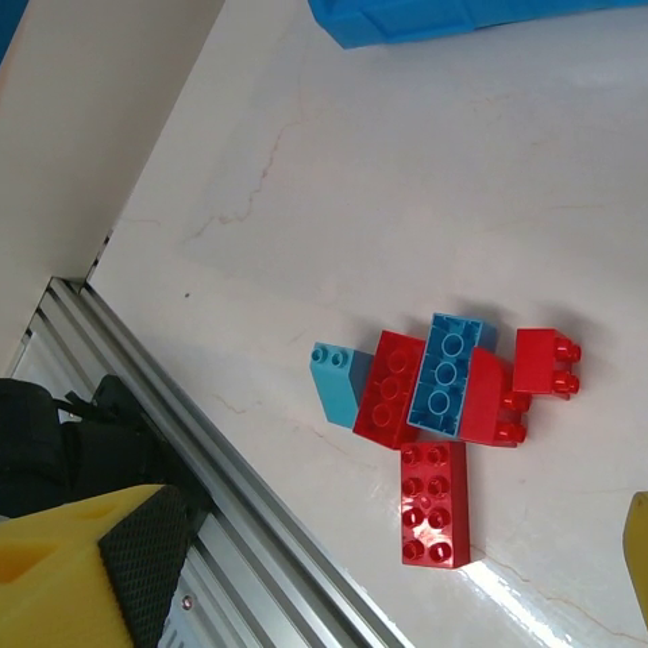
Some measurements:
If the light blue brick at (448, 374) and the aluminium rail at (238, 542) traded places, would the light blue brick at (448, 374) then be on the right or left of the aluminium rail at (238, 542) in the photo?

left

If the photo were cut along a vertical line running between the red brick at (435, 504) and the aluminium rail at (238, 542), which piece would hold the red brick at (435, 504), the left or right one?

right

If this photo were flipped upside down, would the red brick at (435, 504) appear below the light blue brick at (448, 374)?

no

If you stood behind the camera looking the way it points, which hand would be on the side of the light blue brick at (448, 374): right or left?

right

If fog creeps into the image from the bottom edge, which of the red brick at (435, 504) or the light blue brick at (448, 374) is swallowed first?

the red brick

